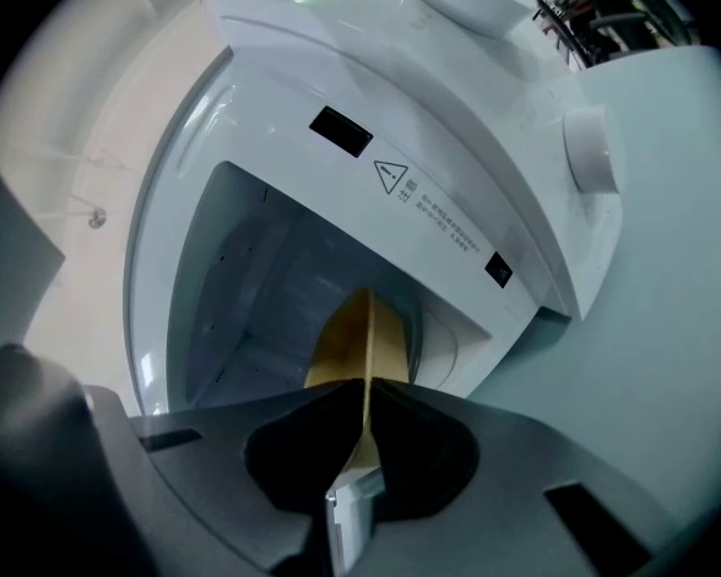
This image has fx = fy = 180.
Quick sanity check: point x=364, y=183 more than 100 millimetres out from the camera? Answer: No
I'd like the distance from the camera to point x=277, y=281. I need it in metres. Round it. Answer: 0.33 metres
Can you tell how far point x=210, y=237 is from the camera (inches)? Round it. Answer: 3 inches
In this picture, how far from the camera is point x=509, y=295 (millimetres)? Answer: 95 millimetres
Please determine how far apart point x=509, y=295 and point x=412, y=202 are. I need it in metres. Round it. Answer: 0.08 metres
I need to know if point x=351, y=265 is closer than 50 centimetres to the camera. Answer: Yes
